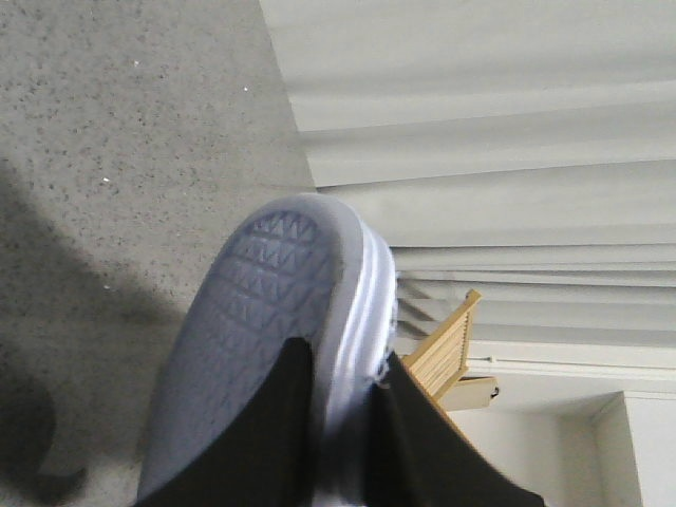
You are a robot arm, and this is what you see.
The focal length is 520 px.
I want the one farther from the camera, the spot at x=330, y=73 or the spot at x=273, y=322. -> The spot at x=330, y=73, it's more distant.
I want the one farther from the camera, the spot at x=539, y=198 or the spot at x=87, y=94. -> The spot at x=539, y=198, it's more distant.
I want the one farther from the camera, the spot at x=565, y=331 or the spot at x=377, y=420. -> The spot at x=565, y=331, it's more distant.
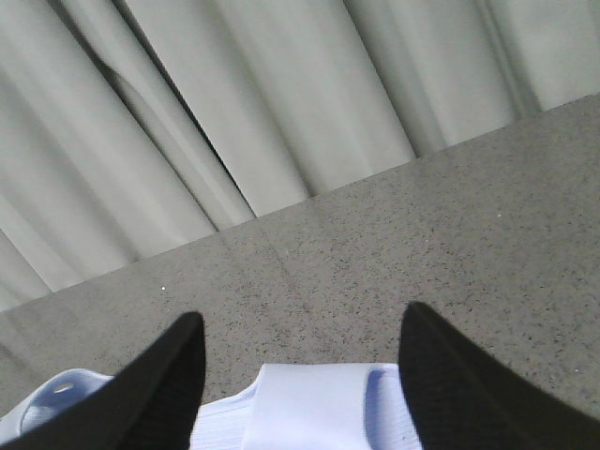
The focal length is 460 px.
I want the one farther from the camera, the spot at x=469, y=353 or the spot at x=256, y=209. -> The spot at x=256, y=209, it's more distant.
I want the one farther from the camera, the spot at x=276, y=390 or the spot at x=239, y=165. -> The spot at x=239, y=165, it's more distant.
I want the one farther from the camera, the spot at x=118, y=90 or the spot at x=507, y=243. -> The spot at x=118, y=90, it's more distant.
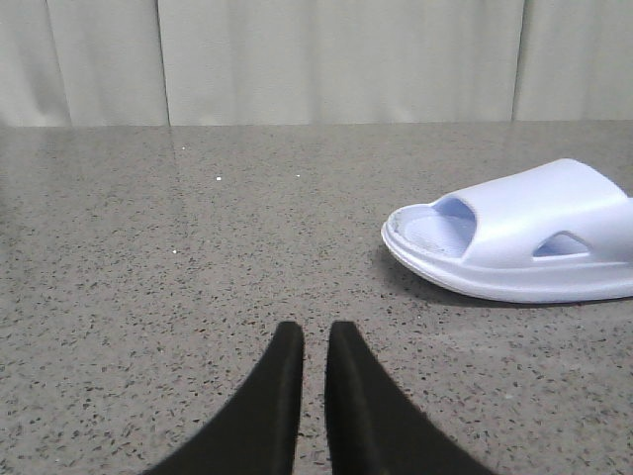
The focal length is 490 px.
I want the one farther from the camera, the spot at x=299, y=412 or the spot at x=547, y=88. -> The spot at x=547, y=88, it's more distant.
I want the one farther from the camera, the spot at x=294, y=313 or the spot at x=142, y=368. -> The spot at x=294, y=313, it's more distant.
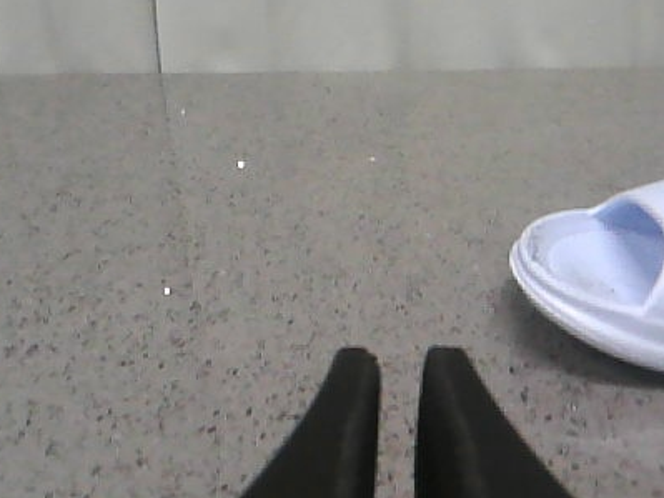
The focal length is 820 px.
I want the one farther from the camera, the spot at x=431, y=298 or the spot at x=227, y=220. -> The spot at x=227, y=220, it's more distant.
I want the one farther from the camera, the spot at x=203, y=362 or the spot at x=135, y=0. -> The spot at x=135, y=0, it's more distant.
